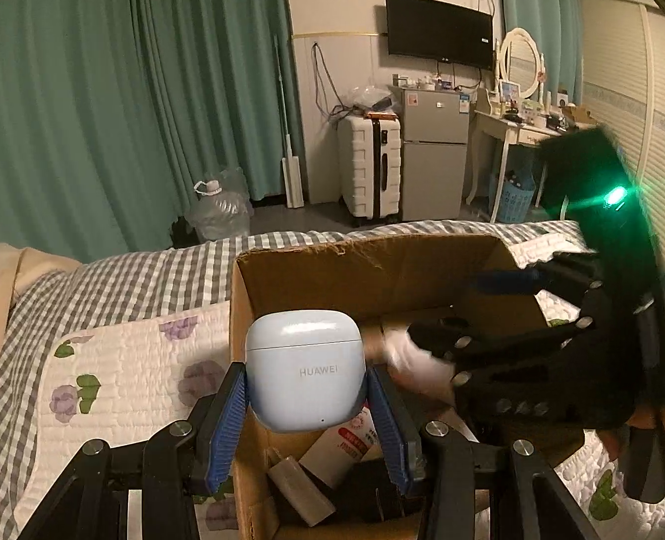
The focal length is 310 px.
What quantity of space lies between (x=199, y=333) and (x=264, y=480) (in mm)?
163

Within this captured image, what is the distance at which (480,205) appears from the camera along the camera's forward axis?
6.399 ft

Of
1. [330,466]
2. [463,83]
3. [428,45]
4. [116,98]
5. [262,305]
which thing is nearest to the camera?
[330,466]

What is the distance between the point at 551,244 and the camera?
0.364 meters

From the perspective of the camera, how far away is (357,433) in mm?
191

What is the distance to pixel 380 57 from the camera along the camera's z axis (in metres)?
1.506

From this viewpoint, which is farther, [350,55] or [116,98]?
[350,55]

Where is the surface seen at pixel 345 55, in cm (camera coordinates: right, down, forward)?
(10.8, -129.2, 149.7)

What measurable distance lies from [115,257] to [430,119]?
1.544m

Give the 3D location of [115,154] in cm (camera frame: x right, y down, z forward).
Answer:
(-102.8, -58.9, 112.7)

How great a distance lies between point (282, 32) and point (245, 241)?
67.57 inches

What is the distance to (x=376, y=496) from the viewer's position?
0.139 m

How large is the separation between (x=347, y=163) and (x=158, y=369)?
1552 mm

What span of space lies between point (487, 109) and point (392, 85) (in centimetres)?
60.6

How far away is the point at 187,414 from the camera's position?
0.217 meters

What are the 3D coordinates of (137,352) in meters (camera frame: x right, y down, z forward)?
(-0.195, 0.080, 0.252)

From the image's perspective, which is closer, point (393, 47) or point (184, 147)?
point (393, 47)

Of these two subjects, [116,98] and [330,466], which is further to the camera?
[116,98]

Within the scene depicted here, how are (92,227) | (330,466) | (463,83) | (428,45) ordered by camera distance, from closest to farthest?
(330,466)
(92,227)
(428,45)
(463,83)

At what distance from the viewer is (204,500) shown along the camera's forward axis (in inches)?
6.61

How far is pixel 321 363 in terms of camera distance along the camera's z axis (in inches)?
4.25

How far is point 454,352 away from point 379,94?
1.590 m

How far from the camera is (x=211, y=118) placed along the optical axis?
1.683 metres
